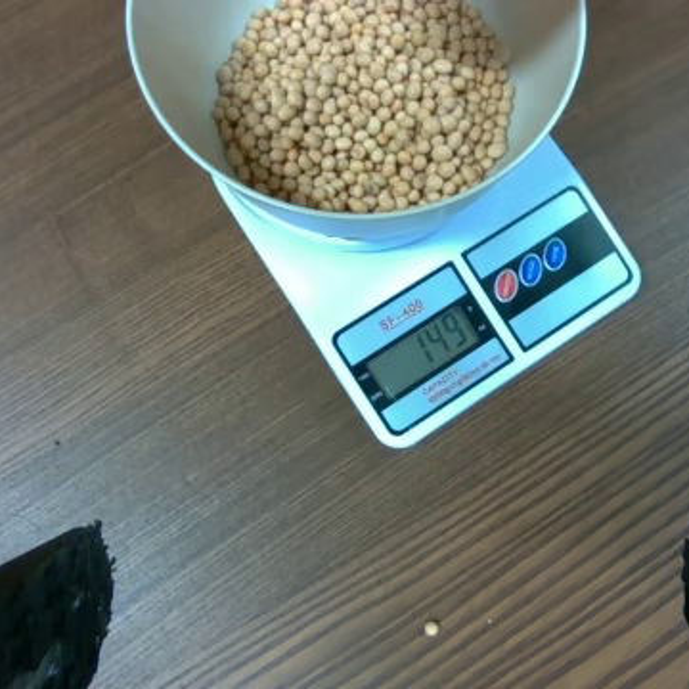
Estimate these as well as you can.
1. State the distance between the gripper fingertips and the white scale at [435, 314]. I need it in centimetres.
I estimate 20.1 centimeters.
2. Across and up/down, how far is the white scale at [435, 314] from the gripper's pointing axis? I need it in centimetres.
Move the gripper 1.1 centimeters right and 4.3 centimeters down.
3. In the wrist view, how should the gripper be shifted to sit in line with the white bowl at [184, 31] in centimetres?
Shift 9.3 centimeters left and 7.7 centimeters up.
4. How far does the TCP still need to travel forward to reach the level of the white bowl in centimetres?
Looks like 21.1 centimeters.
